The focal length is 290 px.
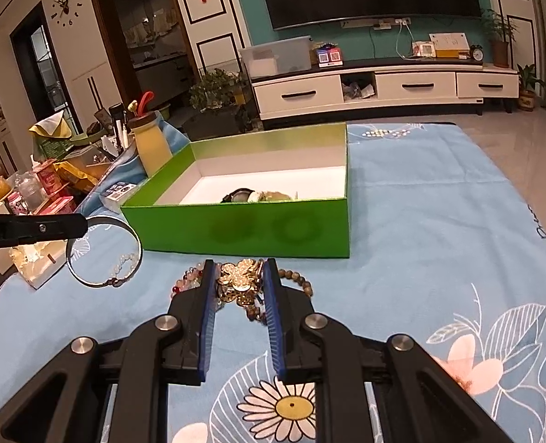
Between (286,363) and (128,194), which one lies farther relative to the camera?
(128,194)

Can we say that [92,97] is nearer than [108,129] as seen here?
No

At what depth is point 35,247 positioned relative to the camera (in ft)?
1.089

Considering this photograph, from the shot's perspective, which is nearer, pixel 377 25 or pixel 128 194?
pixel 128 194

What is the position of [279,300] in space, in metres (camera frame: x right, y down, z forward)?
(0.002, 0.027, 0.096)

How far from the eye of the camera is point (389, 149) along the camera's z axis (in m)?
0.464

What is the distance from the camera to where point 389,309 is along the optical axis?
227 mm

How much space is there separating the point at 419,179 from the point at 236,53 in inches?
81.31

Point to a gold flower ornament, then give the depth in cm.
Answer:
[241, 282], 12.5 cm

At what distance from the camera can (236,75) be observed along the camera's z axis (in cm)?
194.3

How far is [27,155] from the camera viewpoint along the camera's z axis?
2677mm

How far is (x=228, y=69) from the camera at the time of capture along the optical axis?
203.1cm

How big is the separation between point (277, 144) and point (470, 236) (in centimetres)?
31.6

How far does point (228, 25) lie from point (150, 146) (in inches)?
72.94

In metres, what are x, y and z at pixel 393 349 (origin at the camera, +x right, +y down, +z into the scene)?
(0.035, 0.037, 0.070)

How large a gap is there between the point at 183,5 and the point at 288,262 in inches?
93.61

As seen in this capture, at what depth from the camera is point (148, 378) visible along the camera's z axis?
5.7 cm

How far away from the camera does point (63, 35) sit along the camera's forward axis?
1955 mm
